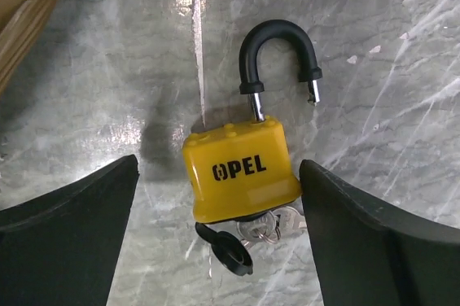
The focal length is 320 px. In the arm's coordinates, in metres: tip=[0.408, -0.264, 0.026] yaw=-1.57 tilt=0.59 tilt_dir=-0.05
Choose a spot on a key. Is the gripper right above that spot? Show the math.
Key: at (291, 218)
Spot straight below the gripper: (218, 164)
Offset right in the picture ≈ 0.038 m
Offset up in the picture ≈ -0.035 m
Picture right, in the arm's axes = (cos(yaw), sin(yaw)) = (cos(-1.57), sin(-1.57)) = (0.001, -1.000)
Picture up, in the arm's axes = (-sin(yaw), cos(yaw)) = (1.000, 0.001)
Move = offset right × picture right + offset up × picture up = 0.038 × (0.001, -1.000) + (-0.035) × (1.000, 0.001) = (-0.035, -0.038) m
Goal = tip + move = (0.408, -0.264) + (-0.035, -0.038) = (0.373, -0.302) m
Length of the move = √((-0.035)² + (-0.038)²) = 0.052 m
Lined up (within 0.02 m)? 0.052 ≥ 0.02, so no
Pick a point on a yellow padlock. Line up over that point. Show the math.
Yellow padlock: at (238, 164)
Spot straight below the gripper: (218, 164)
Offset right in the picture ≈ 0.008 m
Offset up in the picture ≈ 0.007 m
Picture right, in the arm's axes = (cos(yaw), sin(yaw)) = (cos(-1.57), sin(-1.57)) = (0.001, -1.000)
Picture up, in the arm's axes = (-sin(yaw), cos(yaw)) = (1.000, 0.001)
Move = offset right × picture right + offset up × picture up = 0.008 × (0.001, -1.000) + 0.007 × (1.000, 0.001) = (0.007, -0.008) m
Goal = tip + move = (0.408, -0.264) + (0.007, -0.008) = (0.415, -0.272) m
Length of the move = √(0.007² + (-0.008)²) = 0.011 m
Lined up to begin with (within 0.02 m)? 0.011 < 0.02, so yes
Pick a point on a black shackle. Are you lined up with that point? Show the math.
Black shackle: at (283, 30)
Spot straight below the gripper: (218, 164)
Offset right in the picture ≈ 0.028 m
Offset up in the picture ≈ 0.060 m
Picture right, in the arm's axes = (cos(yaw), sin(yaw)) = (cos(-1.57), sin(-1.57)) = (0.001, -1.000)
Picture up, in the arm's axes = (-sin(yaw), cos(yaw)) = (1.000, 0.001)
Move = offset right × picture right + offset up × picture up = 0.028 × (0.001, -1.000) + 0.060 × (1.000, 0.001) = (0.060, -0.028) m
Goal = tip + move = (0.408, -0.264) + (0.060, -0.028) = (0.468, -0.292) m
Length of the move = √(0.060² + (-0.028)²) = 0.066 m
Lined up (within 0.02 m)? 0.066 ≥ 0.02, so no
